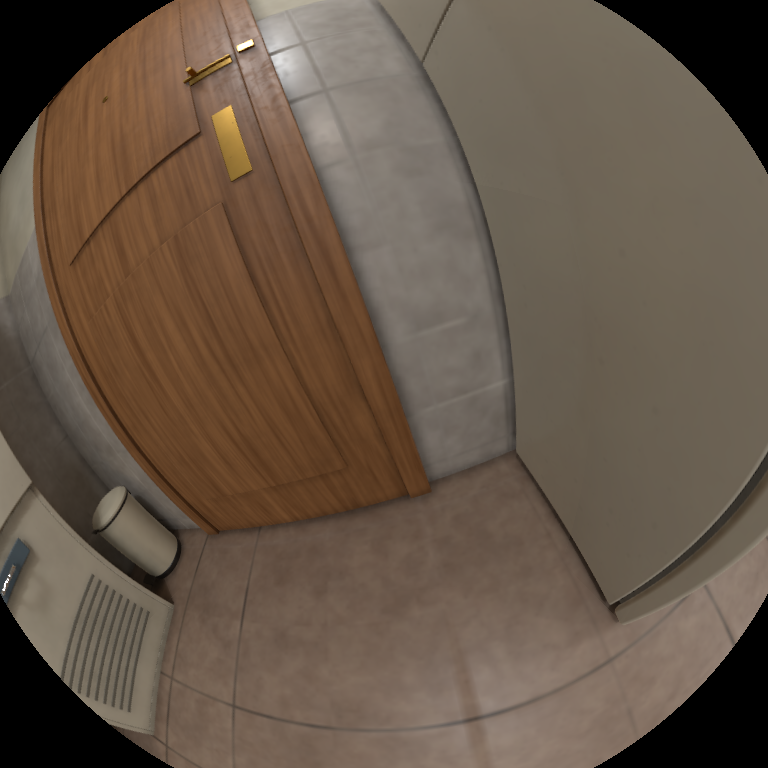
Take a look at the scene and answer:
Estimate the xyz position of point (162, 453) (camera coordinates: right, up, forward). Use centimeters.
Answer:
(-71.3, -22.4, 61.8)

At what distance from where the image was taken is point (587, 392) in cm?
32.1

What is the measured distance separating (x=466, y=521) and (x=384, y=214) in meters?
0.76

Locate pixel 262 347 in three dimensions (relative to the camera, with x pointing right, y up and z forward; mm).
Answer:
(-253, 76, 506)

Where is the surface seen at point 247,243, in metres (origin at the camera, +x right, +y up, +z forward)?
(-0.264, 0.272, 0.413)

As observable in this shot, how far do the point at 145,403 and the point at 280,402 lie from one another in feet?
1.43

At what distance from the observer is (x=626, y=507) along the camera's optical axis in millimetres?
247

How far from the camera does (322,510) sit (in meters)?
0.77

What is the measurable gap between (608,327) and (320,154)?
1.868 ft

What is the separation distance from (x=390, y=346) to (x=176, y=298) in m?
0.50

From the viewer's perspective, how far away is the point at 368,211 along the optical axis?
0.44 meters

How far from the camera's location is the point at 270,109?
271 mm

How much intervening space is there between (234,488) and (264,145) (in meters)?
0.90

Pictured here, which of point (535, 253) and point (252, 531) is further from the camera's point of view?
point (252, 531)

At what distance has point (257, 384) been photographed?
543mm

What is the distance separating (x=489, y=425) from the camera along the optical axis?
712 mm

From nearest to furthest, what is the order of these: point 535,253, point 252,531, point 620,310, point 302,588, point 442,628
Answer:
point 620,310 → point 535,253 → point 442,628 → point 302,588 → point 252,531

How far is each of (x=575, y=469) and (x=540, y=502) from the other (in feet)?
0.82

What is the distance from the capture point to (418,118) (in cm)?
34.2

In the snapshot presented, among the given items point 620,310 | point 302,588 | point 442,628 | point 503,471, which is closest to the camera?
point 620,310

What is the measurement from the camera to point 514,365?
0.57m

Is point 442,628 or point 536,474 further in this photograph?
point 536,474
